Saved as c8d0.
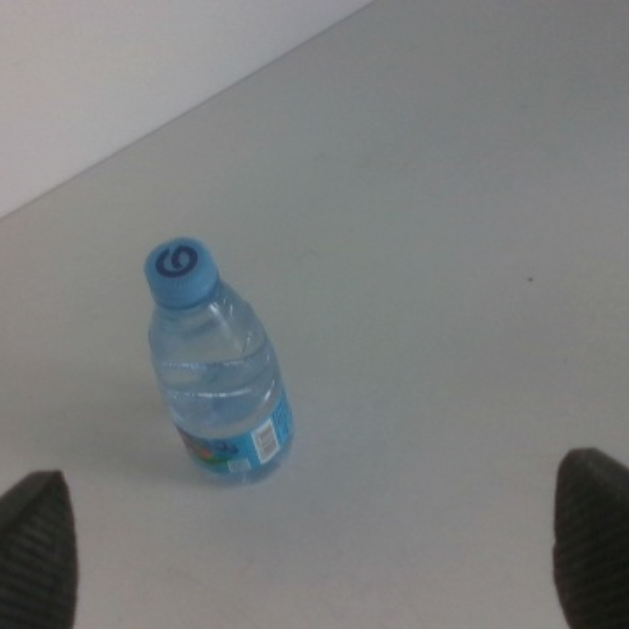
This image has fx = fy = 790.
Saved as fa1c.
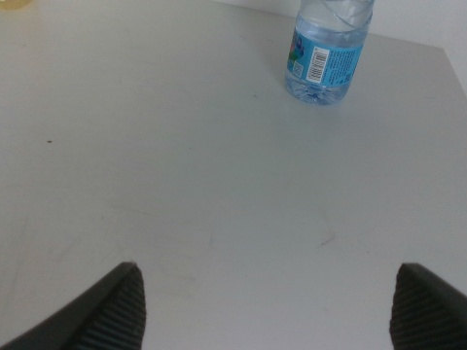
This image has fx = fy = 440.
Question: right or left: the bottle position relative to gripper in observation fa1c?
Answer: Right

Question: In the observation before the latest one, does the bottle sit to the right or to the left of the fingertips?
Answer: Left

